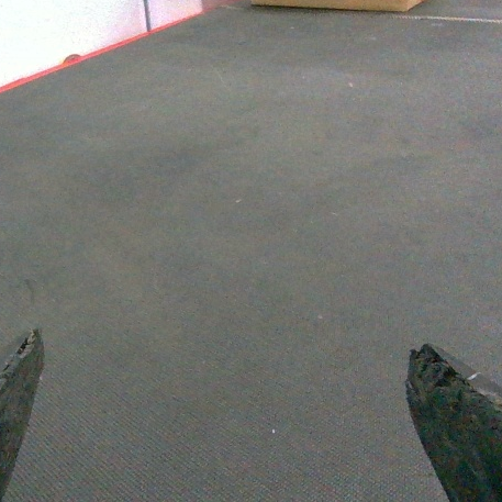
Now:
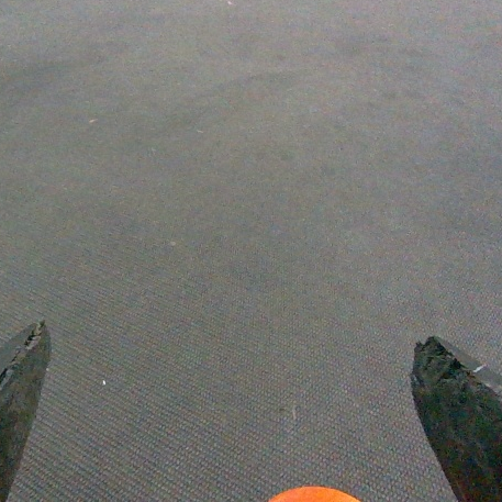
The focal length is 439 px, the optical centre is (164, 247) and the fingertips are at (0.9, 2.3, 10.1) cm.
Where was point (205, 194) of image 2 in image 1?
[345, 274]
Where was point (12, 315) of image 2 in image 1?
[192, 367]
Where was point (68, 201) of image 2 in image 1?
[226, 273]
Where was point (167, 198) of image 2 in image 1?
[311, 275]
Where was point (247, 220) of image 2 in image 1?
[385, 300]
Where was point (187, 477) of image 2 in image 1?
out of view
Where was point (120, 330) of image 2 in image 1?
[282, 388]
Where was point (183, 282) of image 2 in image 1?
[333, 352]
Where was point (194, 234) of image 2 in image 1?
[338, 310]
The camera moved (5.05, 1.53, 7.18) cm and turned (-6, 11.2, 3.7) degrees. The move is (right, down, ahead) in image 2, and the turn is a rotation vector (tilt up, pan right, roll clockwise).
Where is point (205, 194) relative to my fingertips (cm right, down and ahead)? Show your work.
Match in image 1: (345, 274)
Lens distortion: small
Without the rotation = (345, 274) rotated by (6, -11.2, -3.7) degrees = (251, 219)
Disparity in x = 251 - 205 = 46 px
Pixels from centre = 251 - 164 = 87 px
Depth = (focal length * move right - pixels from centre * move ahead) / disparity = (439 * 5.05 - 87 * 7.18) / 46 = (2216.95 - 624.66) / 46 = 1592.29 / 46 = 34.6 cm
Right of the camera = (x - centre x) * depth / focal length = (205 - 164) * 34.6 / 439 = 3.2 cm
Down from the camera = (y - centre y) * depth / focal length = (194 - 247) * 34.6 / 439 = -4.2 cm
From the fingertips = (right, down, depth) - fingertips = (3.2, -4.2, 34.6) - (0.9, 2.3, 10.1) = (2.3, -6.5, 24.5) cm
Between the fingers? no
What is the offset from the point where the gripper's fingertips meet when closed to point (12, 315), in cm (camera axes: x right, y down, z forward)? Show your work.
Match in image 1: (192, 367)
Lens distortion: small
Without the rotation = (192, 367) rotated by (6, -11.2, -3.7) degrees = (112, 320)
Disparity in x = 112 - 12 = 100 px
Pixels from centre = 112 - 164 = -52 px
Depth = (focal length * move right - pixels from centre * move ahead) / disparity = (439 * 5.05 - (-52) * 7.18) / 100 = (2216.95 - (-373.36)) / 100 = 2590.31 / 100 = 25.9 cm
Right of the camera = (x - centre x) * depth / focal length = (12 - 164) * 25.9 / 439 = -9.0 cm
Down from the camera = (y - centre y) * depth / focal length = (315 - 247) * 25.9 / 439 = 4.0 cm
From the fingertips = (right, down, depth) - fingertips = (-9.0, 4.0, 25.9) - (0.9, 2.3, 10.1) = (-9.9, 1.7, 15.8) cm
Between the fingers? no
